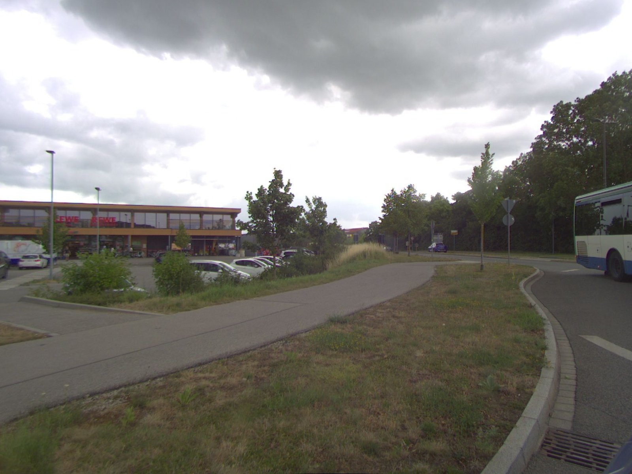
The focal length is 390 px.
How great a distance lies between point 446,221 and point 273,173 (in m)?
57.5

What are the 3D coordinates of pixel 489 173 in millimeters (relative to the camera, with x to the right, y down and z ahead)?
(7330, -2565, 16121)

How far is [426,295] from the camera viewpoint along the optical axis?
9000 mm

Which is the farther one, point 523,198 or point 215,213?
point 215,213

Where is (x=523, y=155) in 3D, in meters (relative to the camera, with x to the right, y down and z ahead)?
(33.68, -12.66, 61.54)

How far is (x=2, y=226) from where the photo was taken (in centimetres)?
6021

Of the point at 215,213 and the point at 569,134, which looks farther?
the point at 215,213

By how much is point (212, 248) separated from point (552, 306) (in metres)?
63.7

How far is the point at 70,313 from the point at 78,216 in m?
64.3

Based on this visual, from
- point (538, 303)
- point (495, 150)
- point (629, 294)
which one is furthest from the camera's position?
point (495, 150)

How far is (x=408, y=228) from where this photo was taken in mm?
33348

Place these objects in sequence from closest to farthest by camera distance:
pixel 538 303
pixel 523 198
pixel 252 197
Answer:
pixel 538 303 → pixel 252 197 → pixel 523 198

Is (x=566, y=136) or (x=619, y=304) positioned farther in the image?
(x=566, y=136)

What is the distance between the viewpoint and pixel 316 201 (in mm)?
35250

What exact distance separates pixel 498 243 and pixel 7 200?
69206mm

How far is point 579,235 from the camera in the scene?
1486 cm

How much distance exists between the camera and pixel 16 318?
8.19 metres

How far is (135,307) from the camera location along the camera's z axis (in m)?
8.63

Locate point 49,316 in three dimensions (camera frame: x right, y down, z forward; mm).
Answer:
(-5405, 1544, 8286)

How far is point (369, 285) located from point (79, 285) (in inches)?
353

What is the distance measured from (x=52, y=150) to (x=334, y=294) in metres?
25.4

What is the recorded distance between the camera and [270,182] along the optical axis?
20376 millimetres

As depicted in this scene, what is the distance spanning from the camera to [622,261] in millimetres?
12005
